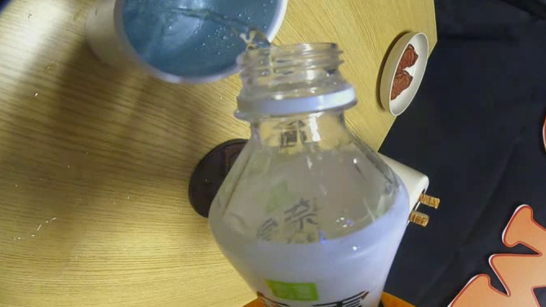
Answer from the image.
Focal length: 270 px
For this image, determine the depth of the surface at 304,29.
11.0 in.

Which of these two is further from the camera: the surface at 153,228, the cup at pixel 185,1?
The surface at 153,228.

Distance of the surface at 304,29 relative to the cup at pixel 185,1?
6.4 in.

What distance is the surface at 153,128 from the camera at?
8.3 in.

How far is it from the surface at 153,228 over to the surface at 235,304?
13.8 in.

How far from the camera would you say the surface at 340,33 is?
12.7 in.

Distance of the surface at 143,263 from camera < 6 in? Answer yes or no.
No.

